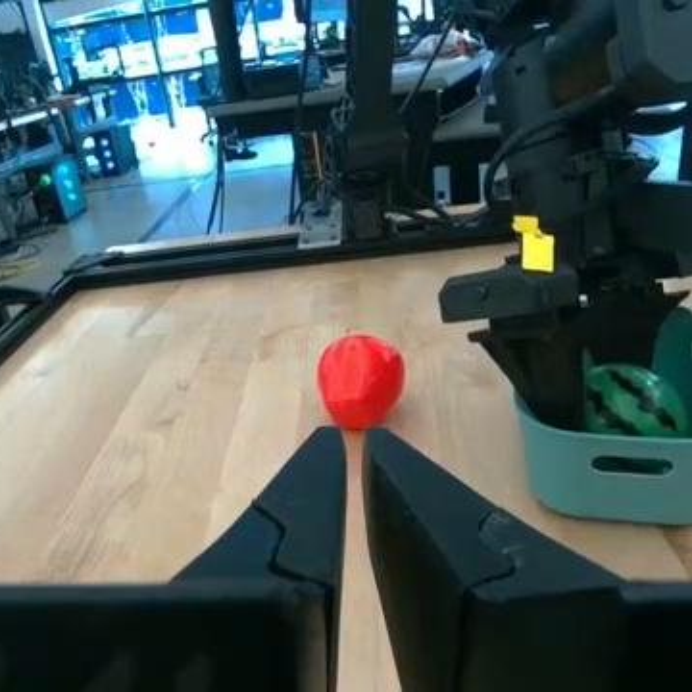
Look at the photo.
how far away is the ball at (633, 402) from the camera in this shot
=> 314 mm.
Measured side to side, is the red fruit at (360, 373) larger than 43 mm?
=> Yes.
Distance of the red fruit at (360, 373) relative to the ball at (633, 402)?
=> 161 mm.
What's the z-distance of the red fruit at (360, 373) from the camera?
=> 408 mm.
